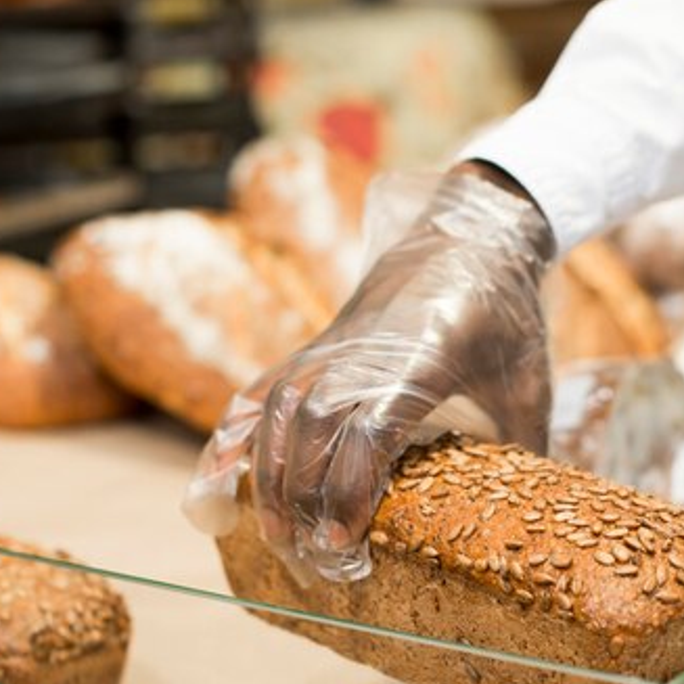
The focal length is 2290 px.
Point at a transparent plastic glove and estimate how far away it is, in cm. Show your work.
Position in the image: (390, 375)
Edge pixels: (218, 534), (540, 216)
Span in the image = sqrt((540 - 218)^2 + (534 - 216)^2) = 453 px
Actual span: about 18.8 cm
Depth = focal length * actual span / span in the image = 2290 * 18.8 / 453 = 95.0 cm
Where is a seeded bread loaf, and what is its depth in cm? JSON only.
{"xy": [530, 595], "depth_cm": 85.9}
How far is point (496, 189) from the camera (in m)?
1.02
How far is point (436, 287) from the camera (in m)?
0.97
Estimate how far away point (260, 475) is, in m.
0.92
